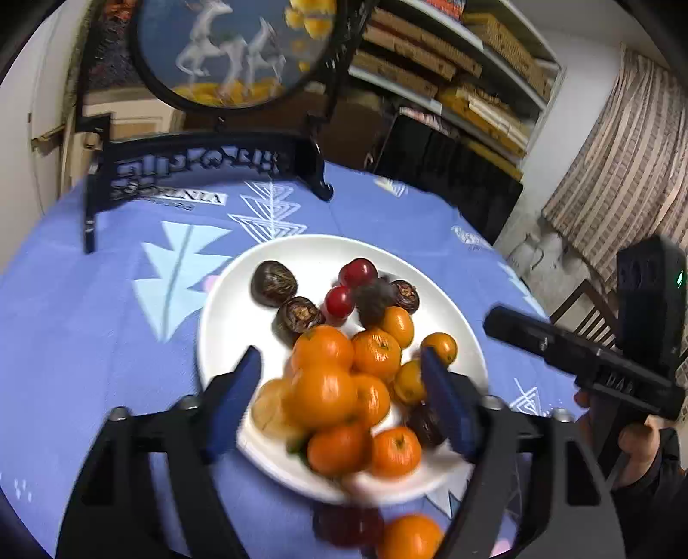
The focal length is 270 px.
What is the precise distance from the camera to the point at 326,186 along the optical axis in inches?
17.23

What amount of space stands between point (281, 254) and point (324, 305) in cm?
6.5

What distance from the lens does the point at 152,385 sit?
0.470ft

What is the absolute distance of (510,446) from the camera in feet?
0.168

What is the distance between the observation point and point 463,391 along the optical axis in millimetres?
80

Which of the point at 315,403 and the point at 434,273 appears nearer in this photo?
the point at 315,403

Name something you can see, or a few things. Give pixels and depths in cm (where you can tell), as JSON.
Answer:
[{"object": "red fruit", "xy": [348, 527]}, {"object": "white plate", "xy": [241, 310], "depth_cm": 20.3}, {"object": "round painted screen", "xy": [223, 52]}, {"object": "blurred orange", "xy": [320, 396], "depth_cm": 12.9}]

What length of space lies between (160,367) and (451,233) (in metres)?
0.559

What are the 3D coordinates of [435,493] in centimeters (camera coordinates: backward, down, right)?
(-15.2, 16.9, 7.6)

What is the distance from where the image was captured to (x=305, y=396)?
0.130m

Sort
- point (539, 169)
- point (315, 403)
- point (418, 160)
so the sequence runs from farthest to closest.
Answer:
1. point (539, 169)
2. point (418, 160)
3. point (315, 403)

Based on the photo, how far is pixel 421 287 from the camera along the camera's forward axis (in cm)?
29.7

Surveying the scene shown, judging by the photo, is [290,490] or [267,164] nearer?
[290,490]

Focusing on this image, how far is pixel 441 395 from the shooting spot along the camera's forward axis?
0.282 feet

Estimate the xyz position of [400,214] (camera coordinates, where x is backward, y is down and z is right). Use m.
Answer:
(-0.515, -0.139, 0.121)

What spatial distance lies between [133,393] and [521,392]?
0.412m

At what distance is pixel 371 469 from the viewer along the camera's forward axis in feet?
0.454

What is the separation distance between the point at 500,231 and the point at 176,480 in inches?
74.46
